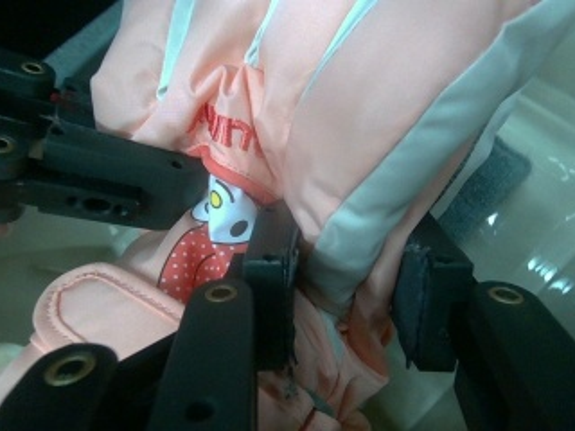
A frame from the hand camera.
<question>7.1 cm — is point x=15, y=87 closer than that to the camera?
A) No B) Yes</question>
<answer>A) No</answer>
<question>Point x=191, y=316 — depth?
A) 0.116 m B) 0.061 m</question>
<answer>B) 0.061 m</answer>
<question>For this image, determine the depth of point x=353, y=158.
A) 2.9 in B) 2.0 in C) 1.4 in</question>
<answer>A) 2.9 in</answer>
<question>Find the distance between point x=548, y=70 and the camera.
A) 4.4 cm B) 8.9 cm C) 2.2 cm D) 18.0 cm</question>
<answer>D) 18.0 cm</answer>
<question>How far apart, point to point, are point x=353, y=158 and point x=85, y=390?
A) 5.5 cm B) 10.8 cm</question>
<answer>A) 5.5 cm</answer>
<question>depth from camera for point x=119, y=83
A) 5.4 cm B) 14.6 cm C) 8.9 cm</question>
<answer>C) 8.9 cm</answer>
